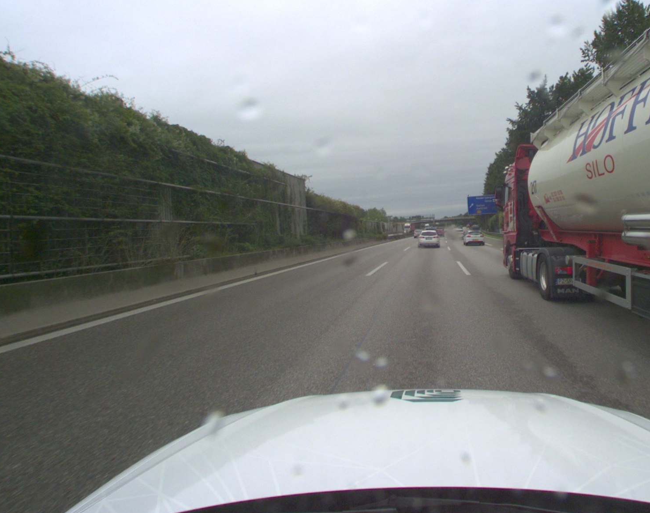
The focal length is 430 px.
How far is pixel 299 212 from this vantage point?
25027 millimetres

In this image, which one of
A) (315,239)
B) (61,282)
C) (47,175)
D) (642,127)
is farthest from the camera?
(315,239)

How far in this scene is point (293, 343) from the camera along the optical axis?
6203 mm

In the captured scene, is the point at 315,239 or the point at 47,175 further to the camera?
the point at 315,239

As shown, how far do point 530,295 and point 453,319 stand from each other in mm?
3237

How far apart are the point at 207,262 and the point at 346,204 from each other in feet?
73.5

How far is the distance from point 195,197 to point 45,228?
513 centimetres

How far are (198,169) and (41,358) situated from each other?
9.16 metres

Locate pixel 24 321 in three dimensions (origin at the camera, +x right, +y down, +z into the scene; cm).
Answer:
(-447, 96, 792)

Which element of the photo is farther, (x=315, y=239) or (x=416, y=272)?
(x=315, y=239)

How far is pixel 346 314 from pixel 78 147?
6.73 m

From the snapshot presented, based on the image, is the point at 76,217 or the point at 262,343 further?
the point at 76,217

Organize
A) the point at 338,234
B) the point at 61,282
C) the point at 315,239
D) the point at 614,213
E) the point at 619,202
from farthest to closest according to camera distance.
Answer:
the point at 338,234 > the point at 315,239 > the point at 61,282 > the point at 614,213 > the point at 619,202

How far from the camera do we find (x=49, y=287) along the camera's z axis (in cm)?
852

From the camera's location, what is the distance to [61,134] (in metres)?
9.41

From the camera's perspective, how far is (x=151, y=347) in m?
6.49

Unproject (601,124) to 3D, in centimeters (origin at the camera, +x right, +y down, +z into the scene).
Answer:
(380, -179, 515)

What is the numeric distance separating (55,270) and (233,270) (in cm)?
584

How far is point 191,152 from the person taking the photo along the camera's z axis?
14.0m

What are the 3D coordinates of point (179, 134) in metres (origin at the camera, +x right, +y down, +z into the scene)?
(-4.05, -3.57, 13.55)

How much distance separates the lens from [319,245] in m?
25.5

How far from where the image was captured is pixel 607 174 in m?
5.03

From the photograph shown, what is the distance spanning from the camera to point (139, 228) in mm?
12256
